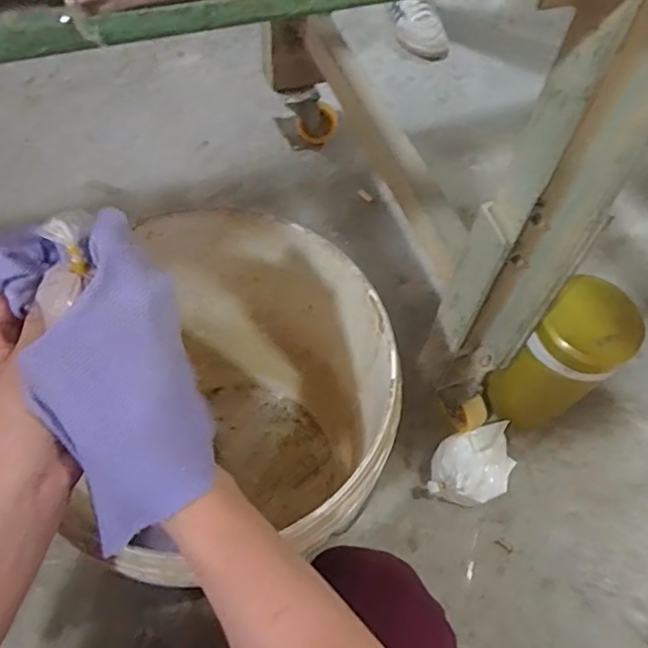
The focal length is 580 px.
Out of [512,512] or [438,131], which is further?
[438,131]

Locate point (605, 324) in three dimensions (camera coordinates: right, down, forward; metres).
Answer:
(0.325, 0.000, 0.663)

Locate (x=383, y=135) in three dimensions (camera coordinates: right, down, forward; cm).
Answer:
(8.1, -25.7, 78.5)

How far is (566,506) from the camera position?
30.43 inches

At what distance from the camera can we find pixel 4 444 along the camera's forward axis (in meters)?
0.304

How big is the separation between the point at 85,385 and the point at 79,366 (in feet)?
0.035

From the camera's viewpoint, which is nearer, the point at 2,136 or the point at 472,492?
the point at 472,492

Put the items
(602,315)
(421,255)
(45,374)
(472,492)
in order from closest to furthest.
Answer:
(45,374), (602,315), (472,492), (421,255)

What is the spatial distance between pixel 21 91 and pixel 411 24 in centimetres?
79.9

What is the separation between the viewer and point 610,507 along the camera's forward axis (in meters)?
0.773

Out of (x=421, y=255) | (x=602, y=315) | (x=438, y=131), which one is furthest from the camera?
(x=438, y=131)

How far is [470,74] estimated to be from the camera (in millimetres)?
1228

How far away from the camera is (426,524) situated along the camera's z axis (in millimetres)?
761

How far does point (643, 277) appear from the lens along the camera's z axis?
977 millimetres

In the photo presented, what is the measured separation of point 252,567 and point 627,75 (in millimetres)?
422

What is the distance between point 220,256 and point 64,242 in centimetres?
29.5

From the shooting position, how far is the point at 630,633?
708 mm

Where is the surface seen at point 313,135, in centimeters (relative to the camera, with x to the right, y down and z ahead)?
(-2.0, -34.9, 106.5)

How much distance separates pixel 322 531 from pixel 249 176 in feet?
2.523

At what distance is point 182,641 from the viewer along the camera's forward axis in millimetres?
650

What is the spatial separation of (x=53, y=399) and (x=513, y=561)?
631 mm

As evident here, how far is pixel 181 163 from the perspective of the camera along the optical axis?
3.337 feet

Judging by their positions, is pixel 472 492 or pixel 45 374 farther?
pixel 472 492
